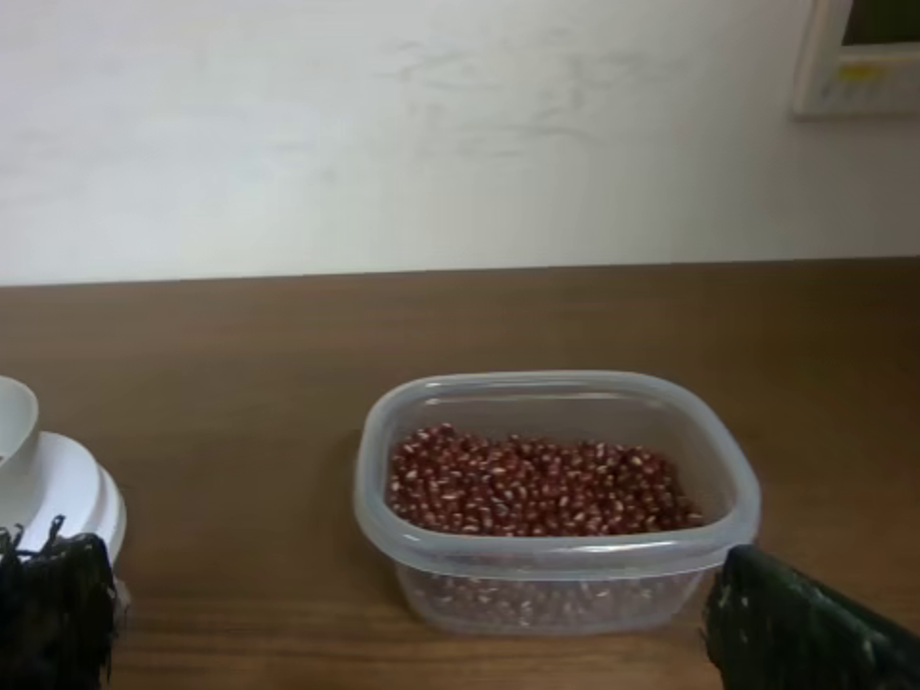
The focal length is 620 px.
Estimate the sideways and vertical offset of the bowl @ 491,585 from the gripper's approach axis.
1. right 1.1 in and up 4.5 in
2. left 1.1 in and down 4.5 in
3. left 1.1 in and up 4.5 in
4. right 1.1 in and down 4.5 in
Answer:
4
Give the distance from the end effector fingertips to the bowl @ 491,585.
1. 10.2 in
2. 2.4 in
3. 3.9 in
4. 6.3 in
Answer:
4
